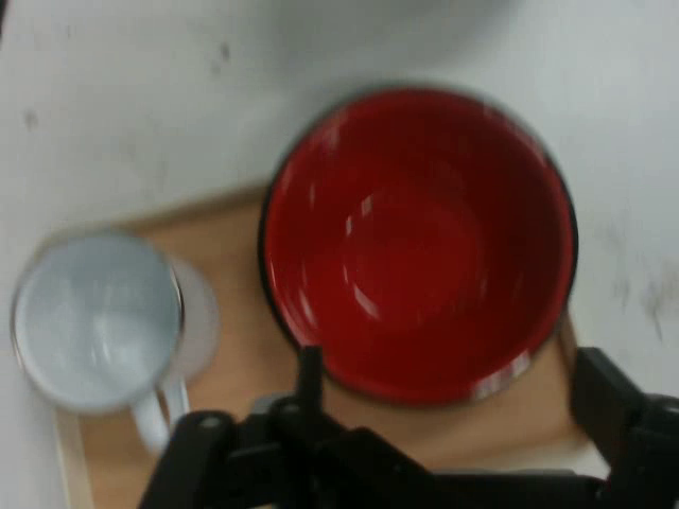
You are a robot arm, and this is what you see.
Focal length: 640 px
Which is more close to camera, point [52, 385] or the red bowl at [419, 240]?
Point [52, 385]
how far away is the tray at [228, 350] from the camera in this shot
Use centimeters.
Around 38.0 centimeters
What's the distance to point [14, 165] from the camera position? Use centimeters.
Around 41.1 centimeters
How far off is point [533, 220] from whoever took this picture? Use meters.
Around 0.326 meters
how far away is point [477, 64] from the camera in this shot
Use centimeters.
Around 38.4 centimeters
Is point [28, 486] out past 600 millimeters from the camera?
No
